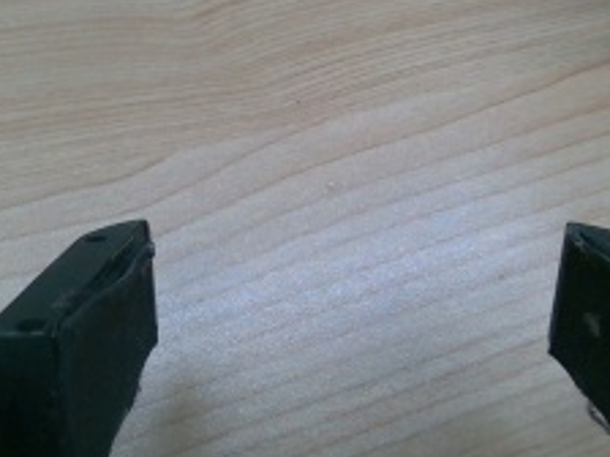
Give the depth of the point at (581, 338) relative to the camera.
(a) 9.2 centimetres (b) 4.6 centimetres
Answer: a
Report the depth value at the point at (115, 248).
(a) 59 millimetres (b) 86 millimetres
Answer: b
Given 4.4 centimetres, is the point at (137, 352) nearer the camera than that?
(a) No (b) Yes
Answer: a
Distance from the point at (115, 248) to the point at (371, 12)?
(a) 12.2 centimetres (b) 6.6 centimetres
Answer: a
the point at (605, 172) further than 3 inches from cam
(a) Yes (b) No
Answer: a
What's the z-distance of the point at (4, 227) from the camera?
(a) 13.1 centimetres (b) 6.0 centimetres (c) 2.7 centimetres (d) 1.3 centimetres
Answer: a
